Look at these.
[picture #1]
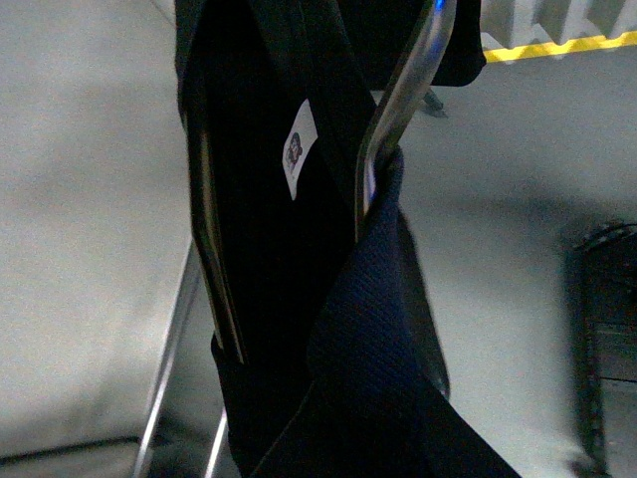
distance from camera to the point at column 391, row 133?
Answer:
approx. 7.0 cm
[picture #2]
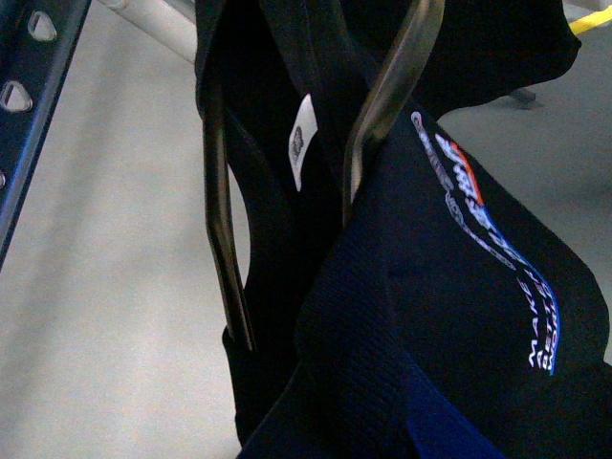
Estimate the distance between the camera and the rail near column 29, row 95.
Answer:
approx. 26.2 cm
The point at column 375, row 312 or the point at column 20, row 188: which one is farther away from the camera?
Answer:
the point at column 20, row 188
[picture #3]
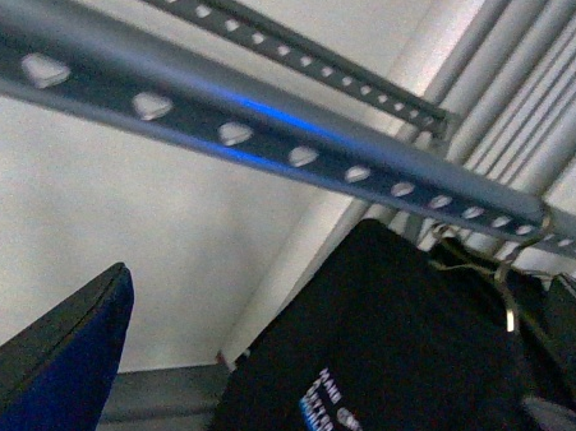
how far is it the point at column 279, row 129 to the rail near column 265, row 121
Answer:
approx. 1.1 cm
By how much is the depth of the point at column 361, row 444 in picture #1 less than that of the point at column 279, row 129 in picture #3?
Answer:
22.1 cm
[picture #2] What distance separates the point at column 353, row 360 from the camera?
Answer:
approx. 6.3 cm
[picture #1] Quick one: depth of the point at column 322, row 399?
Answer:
approx. 6.4 cm
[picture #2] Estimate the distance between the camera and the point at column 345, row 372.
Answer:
approx. 6.3 cm
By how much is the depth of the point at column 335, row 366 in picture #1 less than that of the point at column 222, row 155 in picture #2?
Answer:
9.8 cm
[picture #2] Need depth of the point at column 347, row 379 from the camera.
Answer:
approx. 6.3 cm
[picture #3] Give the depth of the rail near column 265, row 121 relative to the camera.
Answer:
approx. 27.6 cm
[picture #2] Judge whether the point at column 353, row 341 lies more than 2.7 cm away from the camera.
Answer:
yes
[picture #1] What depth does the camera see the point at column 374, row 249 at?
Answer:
approx. 6.6 cm
